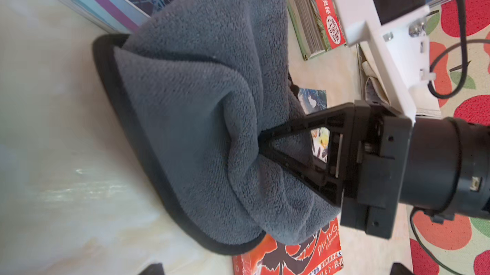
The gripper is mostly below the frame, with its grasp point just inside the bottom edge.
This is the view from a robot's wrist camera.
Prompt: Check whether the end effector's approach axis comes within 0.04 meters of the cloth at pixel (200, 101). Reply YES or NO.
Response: NO

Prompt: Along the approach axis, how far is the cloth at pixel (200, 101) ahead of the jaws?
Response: Something like 6.4 centimeters.

